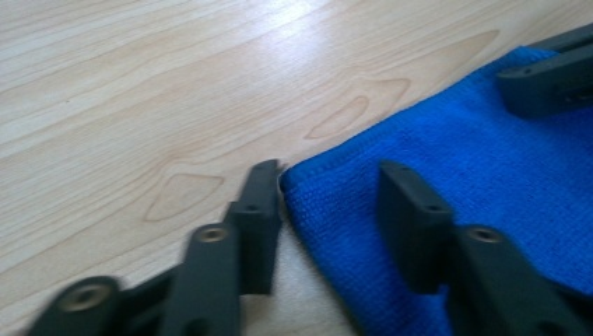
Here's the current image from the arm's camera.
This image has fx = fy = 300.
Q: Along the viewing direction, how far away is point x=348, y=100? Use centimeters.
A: 13.9 centimeters.
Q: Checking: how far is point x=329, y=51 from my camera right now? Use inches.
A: 6.1 inches.
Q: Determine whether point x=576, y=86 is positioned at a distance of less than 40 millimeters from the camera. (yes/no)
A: No.
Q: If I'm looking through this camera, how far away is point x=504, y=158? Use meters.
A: 0.109 meters.
